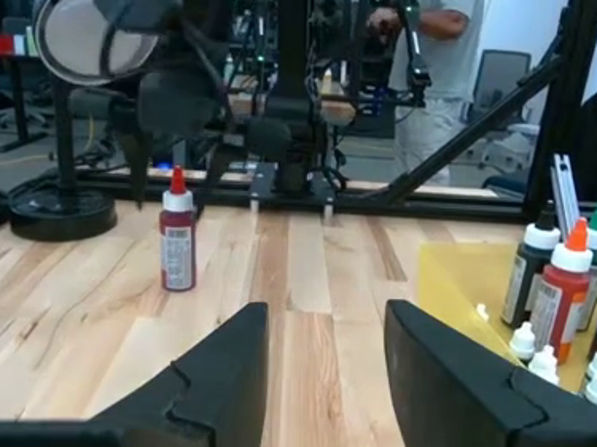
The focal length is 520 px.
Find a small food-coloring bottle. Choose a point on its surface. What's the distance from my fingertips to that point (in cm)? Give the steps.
Where the fingertips would meet: pixel (332, 327), depth ≈ 11.0 cm
Small food-coloring bottle: pixel (175, 240), depth ≈ 48.7 cm
Forward = object depth − fingertip depth = 48.7 − 11.0 = 37.7 cm
Right of the fingertips ≈ -11.2 cm
Down from the fingertips ≈ -1.5 cm
Total distance = √(forward² + right² + down²) = √(37.7² + (-11.2)² + (-1.5)²) = 39.4 cm
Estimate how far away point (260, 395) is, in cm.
9.2
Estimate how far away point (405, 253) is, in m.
0.633
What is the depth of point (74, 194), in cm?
66.9
